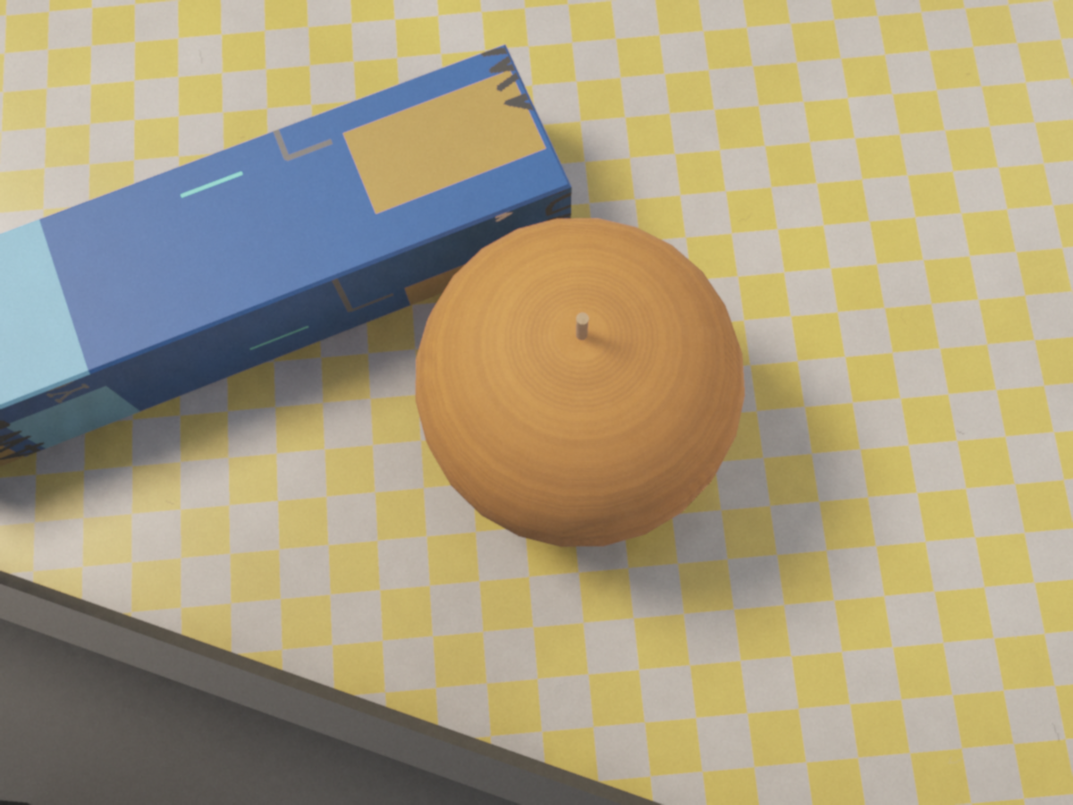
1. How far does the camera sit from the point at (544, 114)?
approx. 339 millimeters
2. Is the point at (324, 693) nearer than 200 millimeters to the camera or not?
no
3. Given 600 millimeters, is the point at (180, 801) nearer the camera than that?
yes
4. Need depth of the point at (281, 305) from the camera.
approx. 290 millimeters
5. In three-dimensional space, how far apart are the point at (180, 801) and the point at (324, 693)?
approx. 70 millimeters
